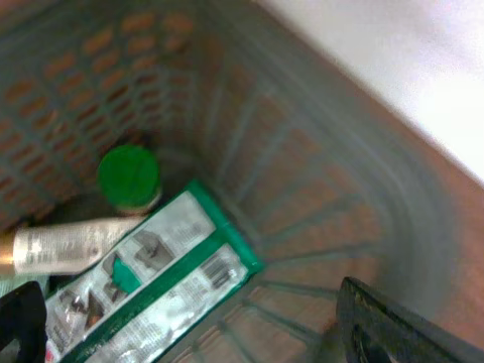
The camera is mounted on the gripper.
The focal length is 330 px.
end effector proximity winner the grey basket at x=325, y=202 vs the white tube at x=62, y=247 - the grey basket
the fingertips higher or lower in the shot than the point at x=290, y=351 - higher
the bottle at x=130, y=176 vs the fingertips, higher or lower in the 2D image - higher
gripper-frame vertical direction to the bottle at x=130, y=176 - down
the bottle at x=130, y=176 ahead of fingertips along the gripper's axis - 0.259 m
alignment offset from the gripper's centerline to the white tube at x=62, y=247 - 0.147 m to the left, 0.154 m down
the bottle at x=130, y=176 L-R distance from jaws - 0.070 m to the left
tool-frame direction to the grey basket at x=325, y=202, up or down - down
